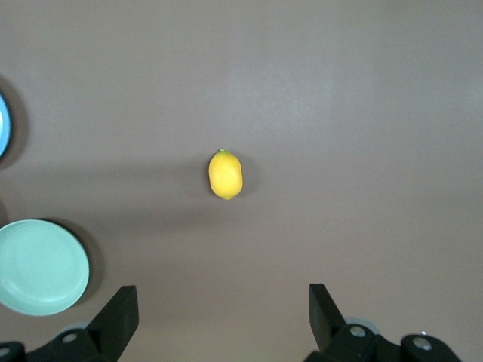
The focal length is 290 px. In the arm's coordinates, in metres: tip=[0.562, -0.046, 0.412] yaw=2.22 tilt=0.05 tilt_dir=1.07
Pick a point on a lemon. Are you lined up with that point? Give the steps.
Lemon: pixel (226, 174)
Where the gripper would land: (230, 183)
Gap right in the picture ≈ -0.008 m
Gap up in the picture ≈ 0.016 m
Picture right, in the arm's axes = (cos(yaw), sin(yaw)) = (cos(2.22), sin(2.22)) = (-0.605, 0.797)
Picture up, in the arm's axes = (-sin(yaw), cos(yaw)) = (-0.797, -0.605)
Move = gap right · picture right + gap up · picture up = -0.008 · (-0.605, 0.797) + 0.016 · (-0.797, -0.605) = (-0.008, -0.016) m
Goal = tip + move = (0.562, -0.046) + (-0.008, -0.016) = (0.554, -0.062) m
Length of the move = √((-0.008)² + (-0.016)²) = 0.018 m
Lined up (within 0.02 m)? 0.018 < 0.02, so yes
